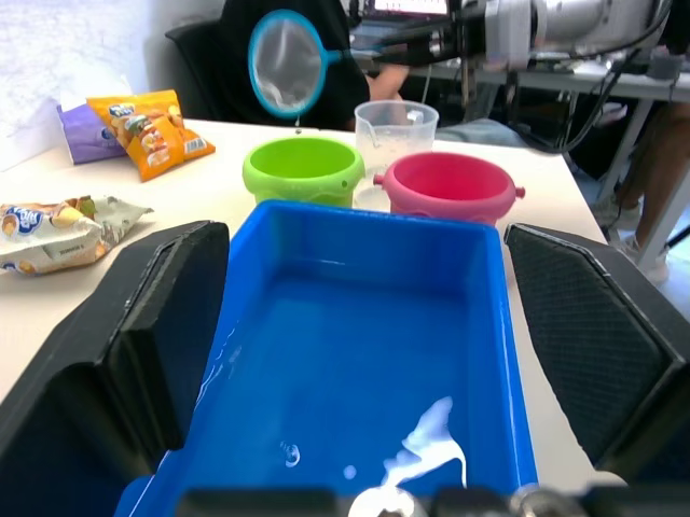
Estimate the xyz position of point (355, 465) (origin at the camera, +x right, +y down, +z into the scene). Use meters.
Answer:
(0.007, 0.119, 0.238)

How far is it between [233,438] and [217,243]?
0.656ft

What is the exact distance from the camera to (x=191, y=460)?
23.8 centimetres

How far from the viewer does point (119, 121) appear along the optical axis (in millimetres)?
580

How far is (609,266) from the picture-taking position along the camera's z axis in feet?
0.225

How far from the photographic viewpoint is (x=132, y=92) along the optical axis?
32.36 inches

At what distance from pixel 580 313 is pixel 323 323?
27.1 cm

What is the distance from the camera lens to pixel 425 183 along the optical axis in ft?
1.399

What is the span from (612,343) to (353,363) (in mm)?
245

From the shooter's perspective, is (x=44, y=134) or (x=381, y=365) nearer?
(x=381, y=365)

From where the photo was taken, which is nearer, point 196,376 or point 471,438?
point 196,376

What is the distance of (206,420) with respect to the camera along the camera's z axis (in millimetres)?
259

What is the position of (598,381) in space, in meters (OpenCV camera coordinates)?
(0.041, 0.020, 0.067)

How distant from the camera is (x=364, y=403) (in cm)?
27.1

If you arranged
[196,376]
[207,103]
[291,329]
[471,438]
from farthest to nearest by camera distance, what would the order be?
1. [207,103]
2. [291,329]
3. [471,438]
4. [196,376]

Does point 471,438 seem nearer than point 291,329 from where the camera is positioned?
Yes

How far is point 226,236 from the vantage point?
0.096m

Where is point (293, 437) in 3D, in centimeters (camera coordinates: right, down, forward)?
(-2.9, 10.9, 25.2)

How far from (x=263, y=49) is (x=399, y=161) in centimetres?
16.4

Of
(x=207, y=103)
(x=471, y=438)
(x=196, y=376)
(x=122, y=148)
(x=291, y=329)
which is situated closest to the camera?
(x=196, y=376)

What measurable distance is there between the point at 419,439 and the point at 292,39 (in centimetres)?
34.7

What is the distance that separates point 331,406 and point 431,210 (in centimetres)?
17.2

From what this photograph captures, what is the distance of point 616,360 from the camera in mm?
63
